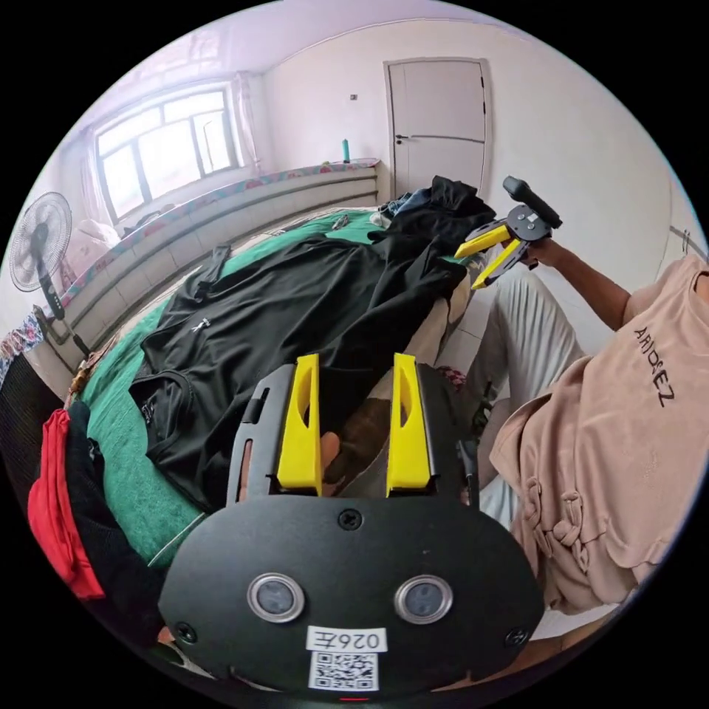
what is distance between the spot at (334, 316) and the spot at (203, 295)
Answer in inches. Digits only. 17.6
how far away is the spot at (334, 316) from the camera in this shot
Answer in inches. Digits only. 16.3
What depth does the camera see the spot at (254, 409) at (inches)? Digits only. 3.3
Estimate the distance between the camera and the spot at (203, 295). Answer in inches. Digits only. 20.2
Depth of the spot at (272, 428) from the viewer (inches)? Digits only. 3.0
Check whether the distance from the camera to the spot at (210, 460) exceeds 4 in. Yes
How far away from the viewer does the spot at (290, 241) sit (inches)? Digits only. 29.7
Guess how far the spot at (288, 245) is from the lens. Answer in inches. Digits only. 27.3
